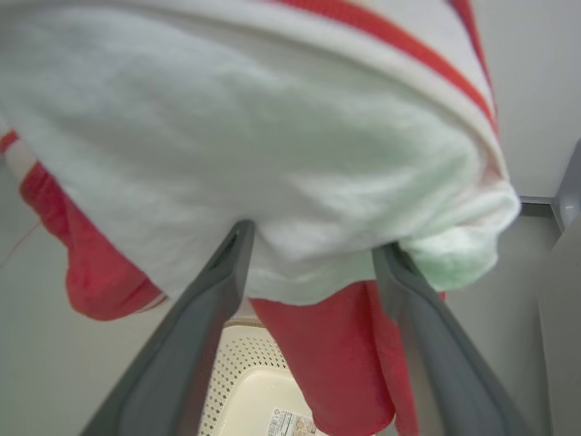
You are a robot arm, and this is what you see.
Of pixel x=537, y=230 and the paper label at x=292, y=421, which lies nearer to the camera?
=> the paper label at x=292, y=421
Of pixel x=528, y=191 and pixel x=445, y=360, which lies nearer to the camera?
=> pixel x=445, y=360
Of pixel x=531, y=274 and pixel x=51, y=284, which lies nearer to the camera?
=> pixel x=531, y=274
